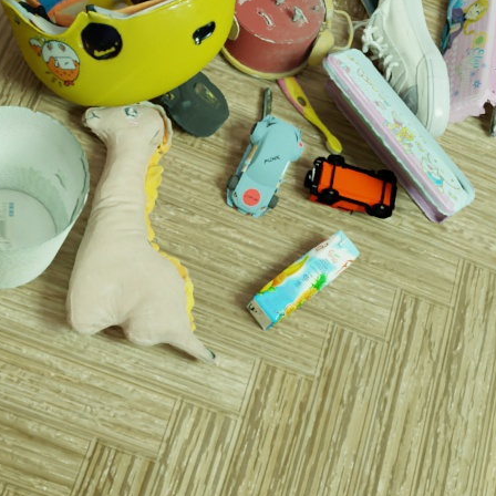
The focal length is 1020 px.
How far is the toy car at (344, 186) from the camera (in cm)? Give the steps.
Edges: (307, 171), (395, 199)
True size ~ 10.1 cm
Size in the image = sqrt((395 - 307)**2 + (199 - 171)**2) = 92 px
Distance from the camera = focal length * true size / size in the image = 1020 * 10.1 / 92 = 112.0 cm
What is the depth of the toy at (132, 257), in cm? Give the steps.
Edges: (97, 107), (142, 345)
True size ~ 24.5 cm
Size in the image = sqrt((142 - 97)**2 + (345 - 107)**2) = 242 px
Distance from the camera = focal length * true size / size in the image = 1020 * 24.5 / 242 = 103.3 cm
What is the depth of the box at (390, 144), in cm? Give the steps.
Edges: (328, 54), (458, 211)
True size ~ 22.2 cm
Size in the image = sqrt((458 - 328)**2 + (211 - 54)**2) = 204 px
Distance from the camera = focal length * true size / size in the image = 1020 * 22.2 / 204 = 111.0 cm
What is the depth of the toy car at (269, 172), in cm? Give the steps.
Edges: (285, 121), (243, 213)
True size ~ 10.8 cm
Size in the image = sqrt((285 - 243)**2 + (213 - 121)**2) = 101 px
Distance from the camera = focal length * true size / size in the image = 1020 * 10.8 / 101 = 109.1 cm
